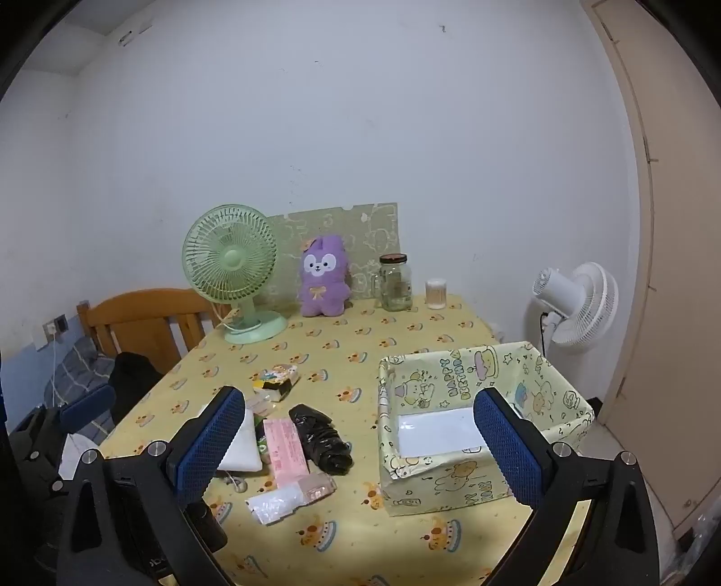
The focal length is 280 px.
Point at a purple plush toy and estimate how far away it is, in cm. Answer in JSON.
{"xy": [324, 294], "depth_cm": 70.9}
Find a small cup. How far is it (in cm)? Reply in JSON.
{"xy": [434, 286], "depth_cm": 68.5}
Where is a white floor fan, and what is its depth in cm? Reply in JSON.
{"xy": [581, 304], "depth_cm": 59.8}
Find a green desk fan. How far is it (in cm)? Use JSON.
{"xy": [229, 247], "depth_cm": 50.9}
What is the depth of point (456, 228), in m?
0.748
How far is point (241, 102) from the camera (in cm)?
61.6
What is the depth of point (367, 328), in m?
0.633
